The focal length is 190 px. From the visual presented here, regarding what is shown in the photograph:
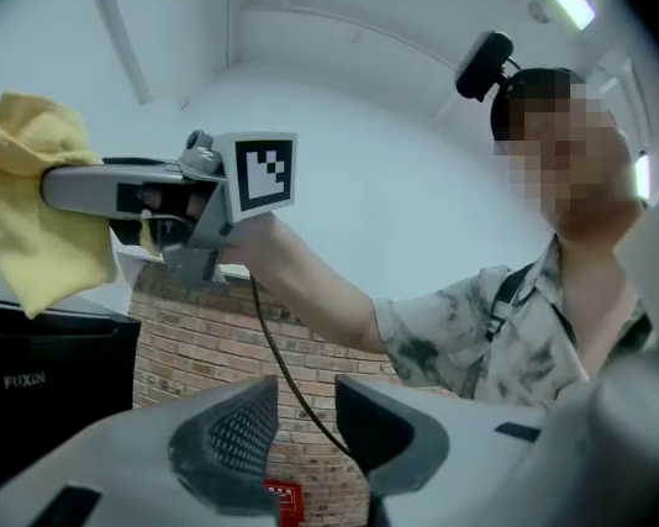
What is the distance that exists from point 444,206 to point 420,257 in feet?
1.34

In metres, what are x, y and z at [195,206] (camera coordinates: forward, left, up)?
(0.112, 0.094, 0.043)

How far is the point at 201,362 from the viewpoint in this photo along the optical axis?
0.59 meters

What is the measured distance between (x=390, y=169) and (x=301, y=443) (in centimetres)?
139.6

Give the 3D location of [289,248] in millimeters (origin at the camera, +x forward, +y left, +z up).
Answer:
(209, 46, 17)

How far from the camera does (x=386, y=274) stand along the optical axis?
0.75m

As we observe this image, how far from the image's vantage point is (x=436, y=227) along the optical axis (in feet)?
2.97

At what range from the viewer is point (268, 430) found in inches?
3.23

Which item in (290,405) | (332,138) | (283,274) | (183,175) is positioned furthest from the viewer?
(332,138)

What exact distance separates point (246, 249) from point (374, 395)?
0.17m

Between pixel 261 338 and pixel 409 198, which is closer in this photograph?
pixel 261 338

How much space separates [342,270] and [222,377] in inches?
25.80

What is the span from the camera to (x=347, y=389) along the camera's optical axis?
9.0 centimetres

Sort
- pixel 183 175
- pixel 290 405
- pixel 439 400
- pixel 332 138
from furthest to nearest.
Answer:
pixel 332 138 > pixel 290 405 > pixel 183 175 > pixel 439 400

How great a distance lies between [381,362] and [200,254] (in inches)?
34.76

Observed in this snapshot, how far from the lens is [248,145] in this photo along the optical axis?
111mm

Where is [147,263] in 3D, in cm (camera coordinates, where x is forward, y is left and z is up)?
(63.4, 83.8, 2.0)

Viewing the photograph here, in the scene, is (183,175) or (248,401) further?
(183,175)

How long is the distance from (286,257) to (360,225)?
61.3 centimetres

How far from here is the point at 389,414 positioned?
0.06m

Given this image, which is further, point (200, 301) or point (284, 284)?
point (200, 301)

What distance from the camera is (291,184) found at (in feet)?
0.52

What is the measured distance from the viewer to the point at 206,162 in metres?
0.10
